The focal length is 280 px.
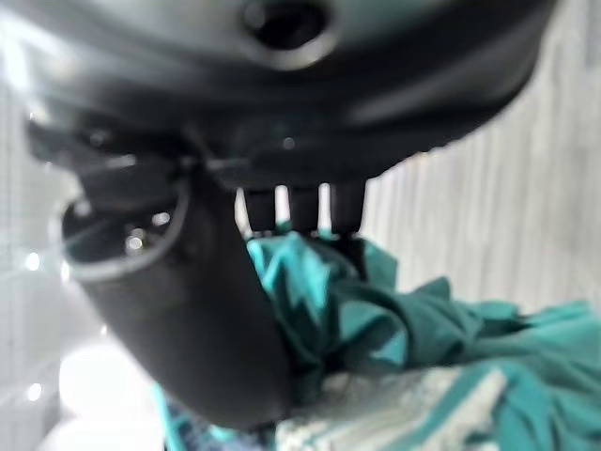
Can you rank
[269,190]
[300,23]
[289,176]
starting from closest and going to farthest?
[300,23] → [289,176] → [269,190]

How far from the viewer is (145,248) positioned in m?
0.052

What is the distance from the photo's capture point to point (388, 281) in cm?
12.1

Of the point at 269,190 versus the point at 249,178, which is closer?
the point at 249,178

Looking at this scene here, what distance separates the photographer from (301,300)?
99mm

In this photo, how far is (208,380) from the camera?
6.7cm

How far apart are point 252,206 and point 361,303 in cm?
6.9

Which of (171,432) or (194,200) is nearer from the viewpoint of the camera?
(194,200)

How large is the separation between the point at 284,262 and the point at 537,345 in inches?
3.54

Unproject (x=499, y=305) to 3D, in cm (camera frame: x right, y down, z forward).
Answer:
(8.8, 3.1, 12.6)

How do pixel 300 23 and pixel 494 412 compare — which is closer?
pixel 300 23

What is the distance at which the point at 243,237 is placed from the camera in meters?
0.066

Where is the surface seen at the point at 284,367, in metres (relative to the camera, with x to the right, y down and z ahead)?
(-0.004, 0.037, 0.079)

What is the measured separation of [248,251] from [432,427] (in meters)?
0.064

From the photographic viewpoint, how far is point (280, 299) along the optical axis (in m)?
0.100

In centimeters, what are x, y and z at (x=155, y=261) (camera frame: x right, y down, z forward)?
(-2.6, 0.5, 5.2)

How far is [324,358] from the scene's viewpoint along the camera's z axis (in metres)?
0.090

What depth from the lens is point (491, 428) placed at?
0.231 feet

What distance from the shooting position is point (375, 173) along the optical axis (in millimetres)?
73

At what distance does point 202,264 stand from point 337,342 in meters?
0.054

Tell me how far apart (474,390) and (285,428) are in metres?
0.052

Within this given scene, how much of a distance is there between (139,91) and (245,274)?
0.040 metres

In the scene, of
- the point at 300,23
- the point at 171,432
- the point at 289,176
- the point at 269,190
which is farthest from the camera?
the point at 269,190
